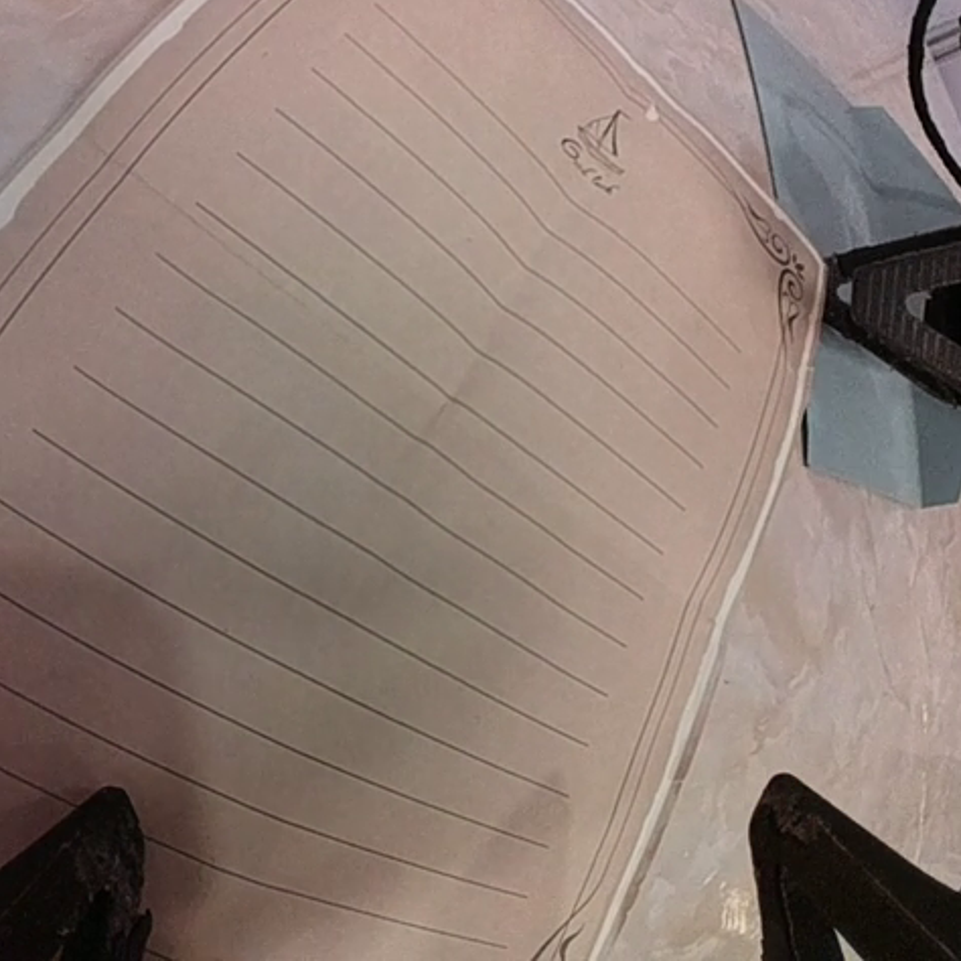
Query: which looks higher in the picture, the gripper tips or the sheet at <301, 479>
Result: the sheet at <301, 479>
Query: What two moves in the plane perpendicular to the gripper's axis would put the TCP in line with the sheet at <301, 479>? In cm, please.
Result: left by 2.4, then up by 3.4
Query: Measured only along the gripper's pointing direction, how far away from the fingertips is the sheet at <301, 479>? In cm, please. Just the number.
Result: 4.5
